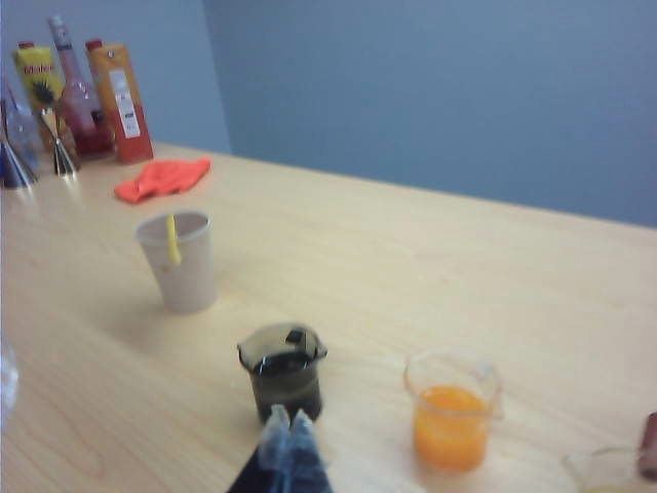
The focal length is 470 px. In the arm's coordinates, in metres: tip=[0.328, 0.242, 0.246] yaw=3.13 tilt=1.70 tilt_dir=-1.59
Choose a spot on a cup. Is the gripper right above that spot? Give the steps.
Cup: pixel (284, 373)
Going straight down, the gripper lands: below the picture
Error right in the picture ≈ -0.038 m
Error up in the picture ≈ 0.189 m
Picture right, in the arm's axes = (cos(yaw), sin(yaw)) = (cos(3.13), sin(3.13)) = (-1.000, 0.012)
Picture up, in the arm's axes = (-sin(yaw), cos(yaw)) = (-0.012, -1.000)
Move = error right × picture right + error up × picture up = -0.038 × (-1.000, 0.012) + 0.189 × (-0.012, -1.000) = (0.036, -0.189) m
New position = tip + move = (0.328, 0.242) + (0.036, -0.189) = (0.364, 0.053) m
Distance to move = √(0.036² + (-0.189)²) = 0.192 m
Lined up (within 0.02 m)? 0.192 ≥ 0.02, so no
